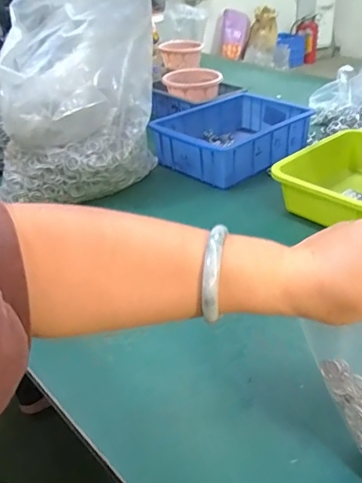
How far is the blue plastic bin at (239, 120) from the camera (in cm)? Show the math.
Opposite edges: (159, 163), (312, 113)
Actual size ≈ 33.2 cm
Size in pixels = sqrt((312 - 159)^2 + (163 - 113)^2) = 161 px
Focal length ≈ 440 px
Depth = focal length * actual size / size in pixels = 440 * 33.2 / 161 = 90.7 cm
